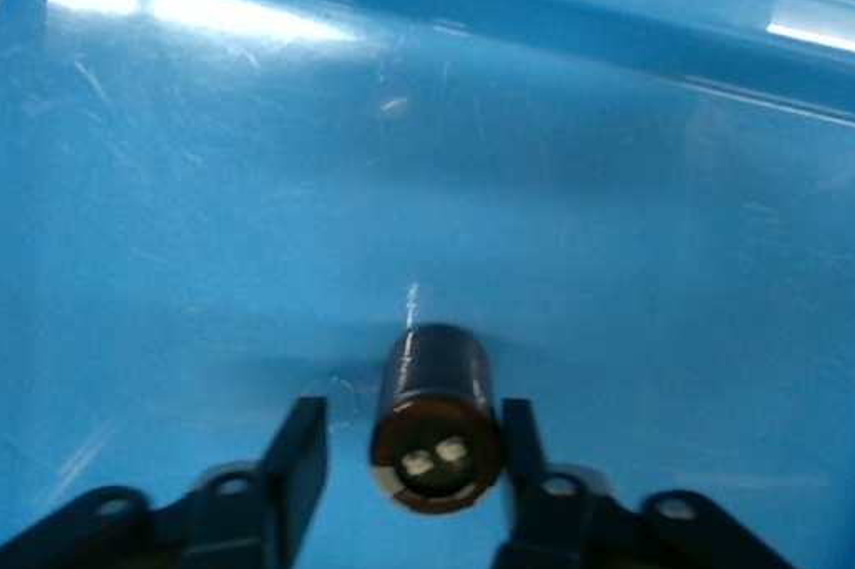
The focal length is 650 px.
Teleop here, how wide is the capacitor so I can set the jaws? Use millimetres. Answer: 25
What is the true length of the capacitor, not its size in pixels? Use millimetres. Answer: 48
